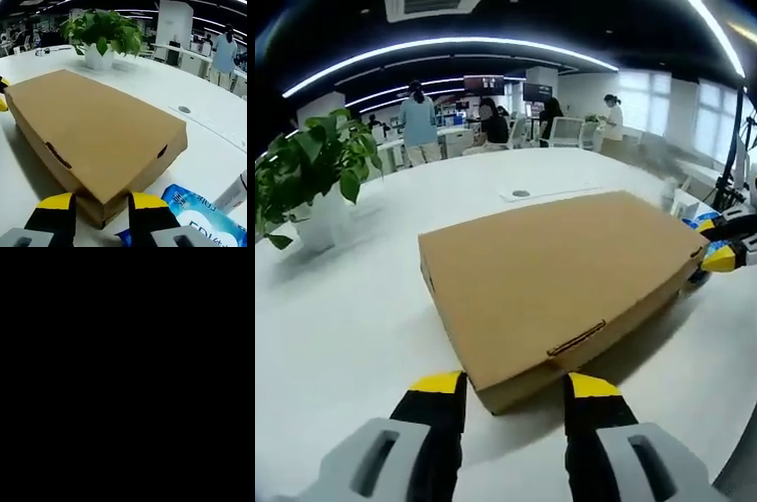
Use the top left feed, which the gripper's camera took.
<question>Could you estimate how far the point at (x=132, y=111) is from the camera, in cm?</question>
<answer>19.1 centimetres</answer>
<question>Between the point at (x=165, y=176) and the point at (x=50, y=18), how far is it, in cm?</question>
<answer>700.3 centimetres</answer>
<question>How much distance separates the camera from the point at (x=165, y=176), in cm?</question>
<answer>22.7 centimetres</answer>
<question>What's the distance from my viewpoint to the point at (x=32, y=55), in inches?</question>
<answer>39.8 inches</answer>
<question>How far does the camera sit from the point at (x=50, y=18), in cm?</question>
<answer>469.5 centimetres</answer>
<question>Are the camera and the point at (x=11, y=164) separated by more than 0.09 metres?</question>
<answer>Yes</answer>
